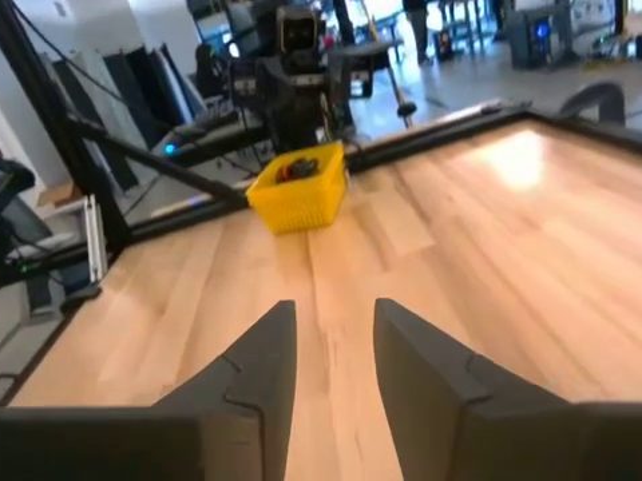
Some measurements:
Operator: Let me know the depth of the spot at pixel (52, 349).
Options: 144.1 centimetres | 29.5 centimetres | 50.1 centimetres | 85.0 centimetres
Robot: 50.1 centimetres
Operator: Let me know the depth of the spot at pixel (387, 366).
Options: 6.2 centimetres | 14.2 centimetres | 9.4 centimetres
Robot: 9.4 centimetres
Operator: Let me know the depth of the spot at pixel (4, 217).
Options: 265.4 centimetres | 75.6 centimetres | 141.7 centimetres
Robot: 75.6 centimetres
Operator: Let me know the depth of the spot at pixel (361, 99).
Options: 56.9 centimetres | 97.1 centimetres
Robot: 56.9 centimetres
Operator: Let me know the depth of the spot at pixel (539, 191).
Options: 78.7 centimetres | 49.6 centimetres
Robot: 49.6 centimetres
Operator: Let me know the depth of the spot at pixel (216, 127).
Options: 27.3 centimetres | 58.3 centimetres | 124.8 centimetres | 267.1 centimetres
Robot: 124.8 centimetres
